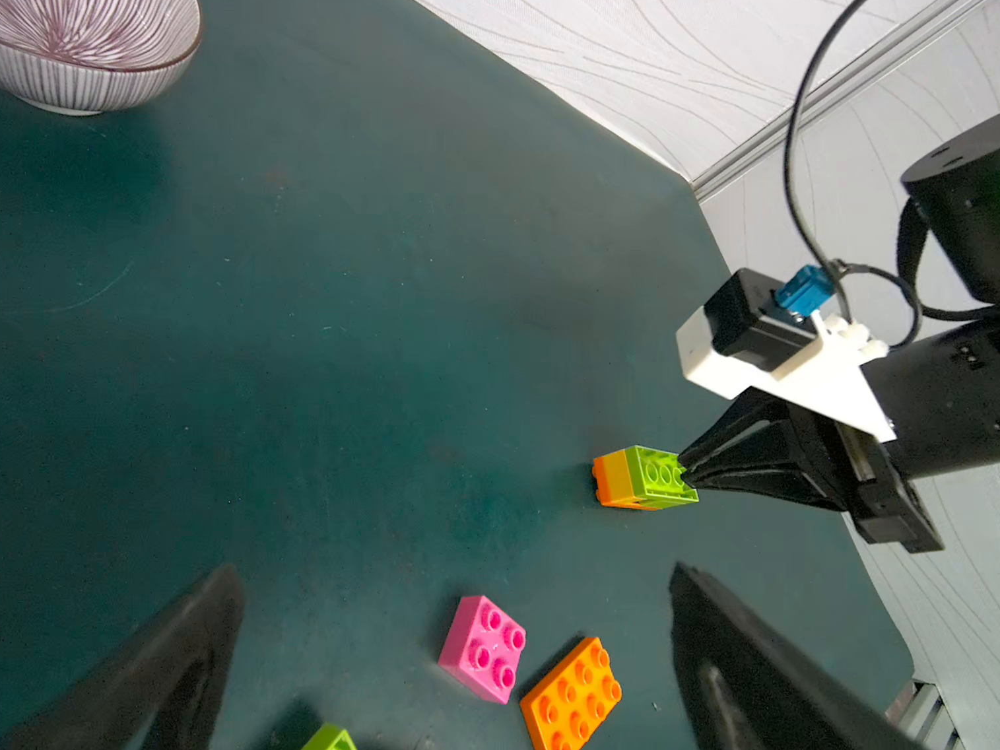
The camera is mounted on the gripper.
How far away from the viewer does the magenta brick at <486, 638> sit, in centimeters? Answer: 21.2 centimeters
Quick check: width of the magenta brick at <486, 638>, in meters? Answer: 0.036 meters
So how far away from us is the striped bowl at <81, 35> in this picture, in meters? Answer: 0.225 meters
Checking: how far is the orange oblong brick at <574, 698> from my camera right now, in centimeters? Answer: 23.0 centimeters
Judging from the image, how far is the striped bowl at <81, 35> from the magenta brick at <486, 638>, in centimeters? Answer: 34.7 centimeters
